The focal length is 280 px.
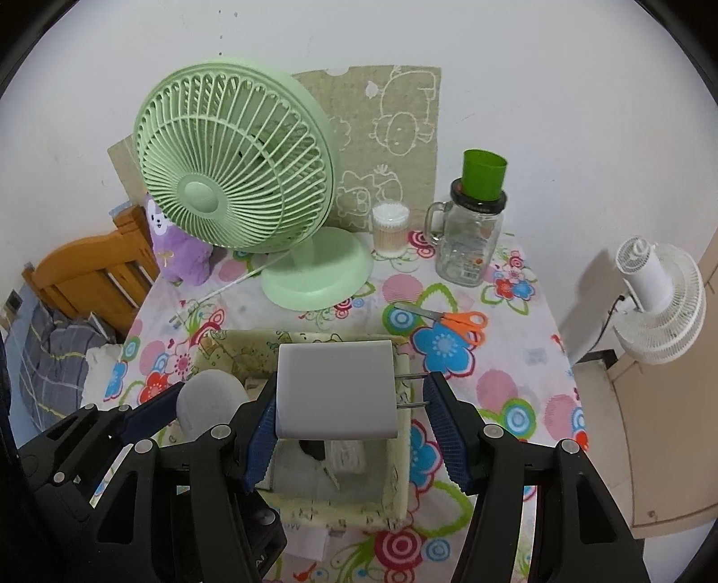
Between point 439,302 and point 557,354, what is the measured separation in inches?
7.23

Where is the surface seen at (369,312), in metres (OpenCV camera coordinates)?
(0.017, 0.007, 0.364)

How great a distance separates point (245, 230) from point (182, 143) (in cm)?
9.9

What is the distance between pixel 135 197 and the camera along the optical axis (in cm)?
39.4

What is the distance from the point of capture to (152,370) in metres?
0.330

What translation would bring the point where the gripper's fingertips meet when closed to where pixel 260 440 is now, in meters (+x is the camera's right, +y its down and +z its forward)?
(-0.032, 0.006, -0.052)

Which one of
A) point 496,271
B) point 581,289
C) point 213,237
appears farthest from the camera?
point 581,289

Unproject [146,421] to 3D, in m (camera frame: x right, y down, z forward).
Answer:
(-0.111, 0.061, 0.105)

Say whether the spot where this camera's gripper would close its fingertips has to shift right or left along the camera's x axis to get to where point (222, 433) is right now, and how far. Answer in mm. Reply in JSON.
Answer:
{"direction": "left", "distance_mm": 43}

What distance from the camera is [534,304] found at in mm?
345

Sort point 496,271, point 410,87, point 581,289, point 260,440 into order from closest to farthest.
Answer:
1. point 260,440
2. point 410,87
3. point 496,271
4. point 581,289

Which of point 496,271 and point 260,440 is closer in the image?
point 260,440

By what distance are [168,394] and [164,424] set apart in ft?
0.059

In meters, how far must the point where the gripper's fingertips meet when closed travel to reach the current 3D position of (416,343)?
0.212

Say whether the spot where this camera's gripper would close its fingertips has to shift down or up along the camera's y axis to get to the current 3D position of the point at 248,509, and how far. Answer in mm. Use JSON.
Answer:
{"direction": "down", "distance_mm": 34}

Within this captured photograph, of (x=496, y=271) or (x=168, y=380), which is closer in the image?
(x=168, y=380)

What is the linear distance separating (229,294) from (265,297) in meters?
0.068

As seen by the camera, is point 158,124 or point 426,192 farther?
point 426,192

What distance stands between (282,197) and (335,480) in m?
0.258

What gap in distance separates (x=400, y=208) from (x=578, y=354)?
0.604 metres

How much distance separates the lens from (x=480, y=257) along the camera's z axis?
0.320 m

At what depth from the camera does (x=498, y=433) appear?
0.230 ft

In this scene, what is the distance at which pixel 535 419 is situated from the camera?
249 millimetres

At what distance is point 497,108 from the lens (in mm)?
288

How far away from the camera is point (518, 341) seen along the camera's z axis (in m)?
0.313

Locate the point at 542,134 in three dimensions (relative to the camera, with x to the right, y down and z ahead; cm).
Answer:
(29.6, -27.6, 30.1)

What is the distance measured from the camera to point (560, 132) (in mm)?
289
